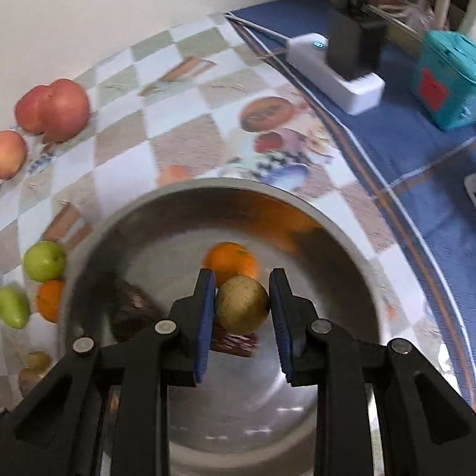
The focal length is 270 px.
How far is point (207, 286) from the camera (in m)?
0.11
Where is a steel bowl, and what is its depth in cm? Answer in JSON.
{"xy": [246, 421], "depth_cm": 14.9}
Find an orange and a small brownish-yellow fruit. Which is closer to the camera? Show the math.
Orange: pixel (229, 259), depth ≈ 16.9 cm
Small brownish-yellow fruit: pixel (241, 297), depth ≈ 11.0 cm
Depths: 11.0 < 16.9
Closer: small brownish-yellow fruit
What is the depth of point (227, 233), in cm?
20.7
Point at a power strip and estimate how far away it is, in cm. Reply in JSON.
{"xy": [358, 96], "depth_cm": 22.2}
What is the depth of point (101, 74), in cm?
35.0
